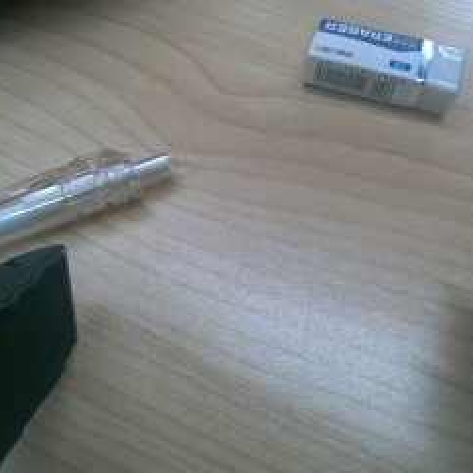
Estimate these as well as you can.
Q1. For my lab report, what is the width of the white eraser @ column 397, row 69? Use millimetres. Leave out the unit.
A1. 19

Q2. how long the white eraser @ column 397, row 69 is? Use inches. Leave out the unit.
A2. 1.7

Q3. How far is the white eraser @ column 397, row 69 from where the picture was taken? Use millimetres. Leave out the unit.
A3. 120

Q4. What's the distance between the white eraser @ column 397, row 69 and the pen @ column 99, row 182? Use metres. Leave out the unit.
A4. 0.086

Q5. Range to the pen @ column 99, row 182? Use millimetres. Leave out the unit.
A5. 105

